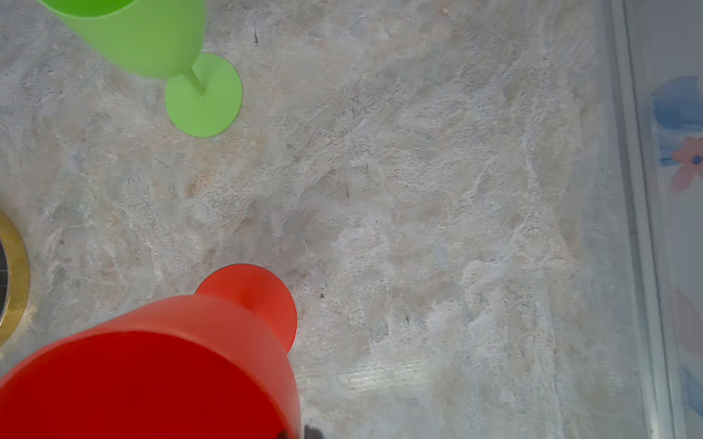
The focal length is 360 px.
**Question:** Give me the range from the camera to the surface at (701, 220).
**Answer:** About 14.7 in.

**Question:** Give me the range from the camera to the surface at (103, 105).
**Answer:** The depth is 12.5 in.

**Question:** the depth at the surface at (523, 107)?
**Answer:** The surface at (523, 107) sits about 14.0 in away.

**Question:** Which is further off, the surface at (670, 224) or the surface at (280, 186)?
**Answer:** I think the surface at (670, 224).

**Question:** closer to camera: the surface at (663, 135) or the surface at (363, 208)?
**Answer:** That's the surface at (363, 208).

